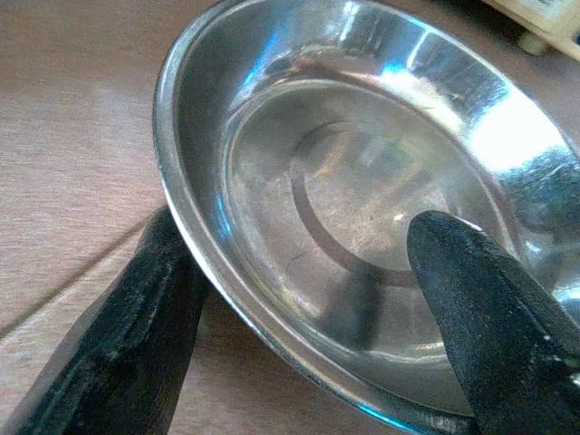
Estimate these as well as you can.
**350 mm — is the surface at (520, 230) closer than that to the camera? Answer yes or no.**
Yes.

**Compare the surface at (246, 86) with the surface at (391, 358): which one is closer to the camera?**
The surface at (391, 358).

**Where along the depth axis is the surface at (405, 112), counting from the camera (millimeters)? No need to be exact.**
178 mm.

